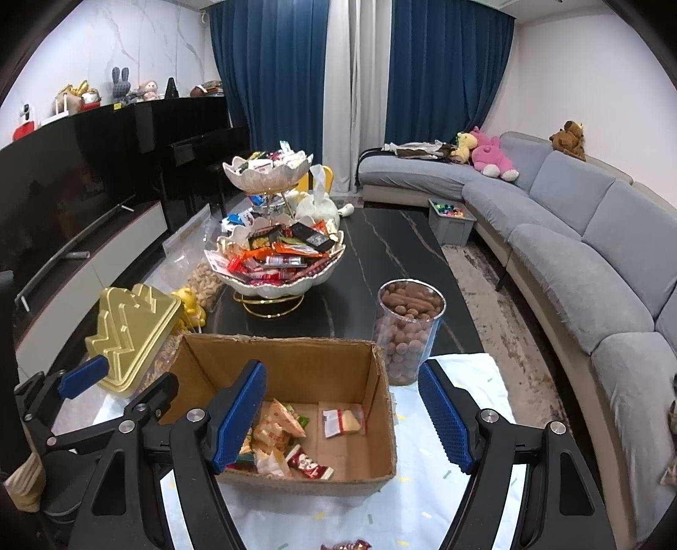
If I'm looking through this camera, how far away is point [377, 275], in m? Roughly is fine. Close to 0.64 m.
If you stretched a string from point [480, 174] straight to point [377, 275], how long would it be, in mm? Roughly 1679 mm.
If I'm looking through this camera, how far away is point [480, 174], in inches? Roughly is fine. Approximately 66 in.
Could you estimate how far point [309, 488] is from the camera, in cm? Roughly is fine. The depth is 18 cm.
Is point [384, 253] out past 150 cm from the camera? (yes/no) No
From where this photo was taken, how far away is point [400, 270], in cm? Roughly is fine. The camera is 66 cm from point [400, 270].
